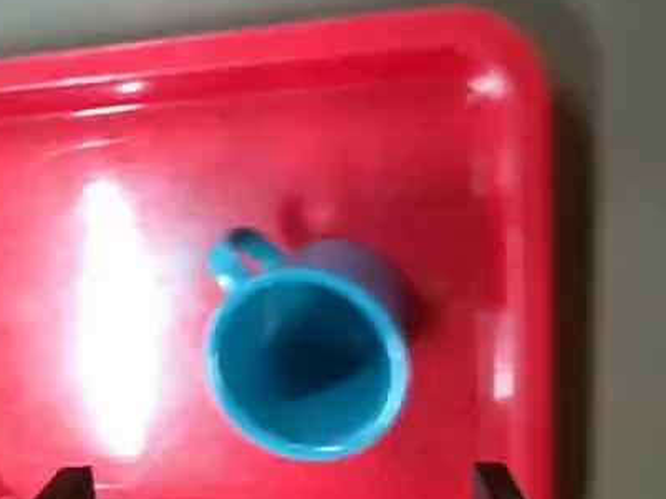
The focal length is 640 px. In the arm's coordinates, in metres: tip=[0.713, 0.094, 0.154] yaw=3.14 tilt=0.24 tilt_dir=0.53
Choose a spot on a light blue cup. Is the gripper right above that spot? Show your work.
Light blue cup: at (307, 363)
Spot straight below the gripper: (372, 288)
Error right in the picture ≈ -0.028 m
Error up in the picture ≈ -0.034 m
Picture right, in the arm's axes = (cos(yaw), sin(yaw)) = (cos(3.14), sin(3.14)) = (-1.000, 0.002)
Picture up, in the arm's axes = (-sin(yaw), cos(yaw)) = (-0.002, -1.000)
Move = error right * picture right + error up * picture up = -0.028 * (-1.000, 0.002) + (-0.034) * (-0.002, -1.000) = (0.028, 0.034) m
New position = tip + move = (0.713, 0.094) + (0.028, 0.034) = (0.741, 0.128) m
Length of the move = sqrt(0.028^2 + 0.034^2) = 0.044 m
Lined up (within 0.02 m)? 0.044 >= 0.02, so no
